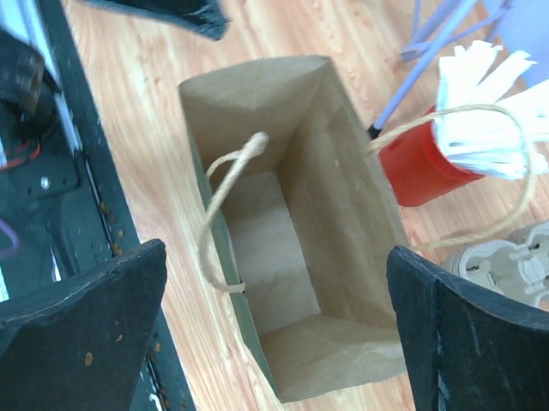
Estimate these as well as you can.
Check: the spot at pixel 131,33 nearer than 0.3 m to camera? no
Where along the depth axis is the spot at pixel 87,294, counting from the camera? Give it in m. About 0.093 m.
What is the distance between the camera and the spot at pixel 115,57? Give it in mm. It's 524 mm away.
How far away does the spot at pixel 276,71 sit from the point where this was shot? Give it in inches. Around 10.4 in.
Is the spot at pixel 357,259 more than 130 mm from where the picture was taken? yes
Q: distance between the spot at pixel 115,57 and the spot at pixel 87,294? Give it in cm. approx 52.0 cm
